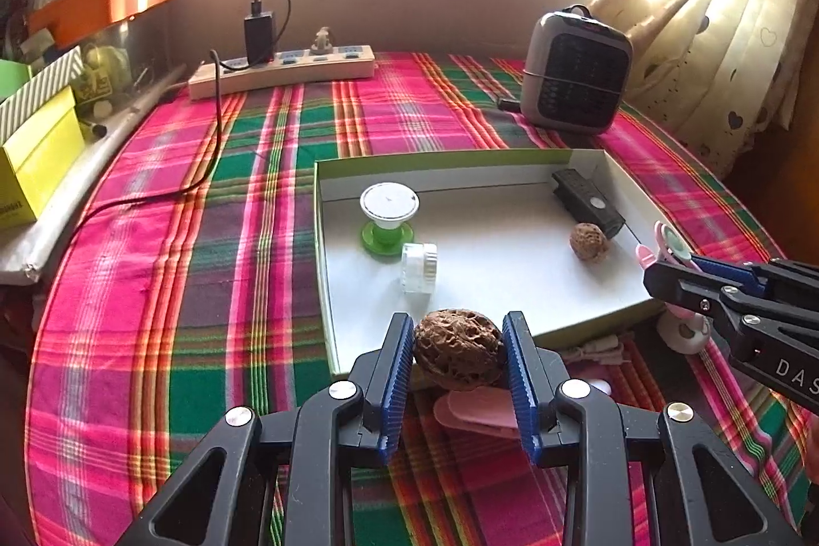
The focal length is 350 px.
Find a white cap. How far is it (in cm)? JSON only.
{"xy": [420, 258], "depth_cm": 18.0}
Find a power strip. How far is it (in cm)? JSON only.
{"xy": [350, 62], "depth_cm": 39.0}
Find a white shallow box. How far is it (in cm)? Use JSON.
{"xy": [499, 227], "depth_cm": 24.5}
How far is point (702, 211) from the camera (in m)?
0.321
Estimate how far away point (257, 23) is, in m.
0.325
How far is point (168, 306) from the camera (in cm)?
15.6
